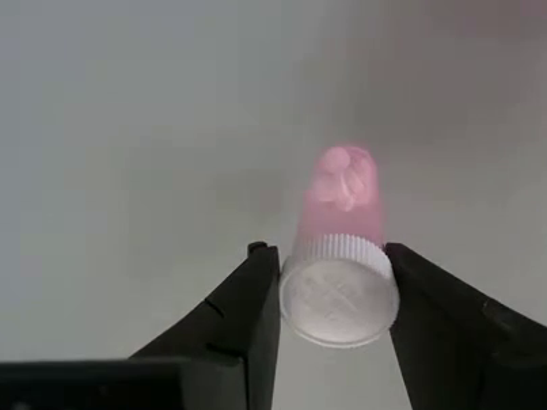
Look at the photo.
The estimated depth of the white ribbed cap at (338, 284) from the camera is 9.0 centimeters.
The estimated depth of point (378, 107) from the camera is 15.3 centimeters.
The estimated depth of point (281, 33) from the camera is 15.0 centimeters.
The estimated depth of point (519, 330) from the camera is 6.5 centimeters.
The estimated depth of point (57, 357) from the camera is 18.7 centimeters.
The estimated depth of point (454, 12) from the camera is 14.4 centimeters.
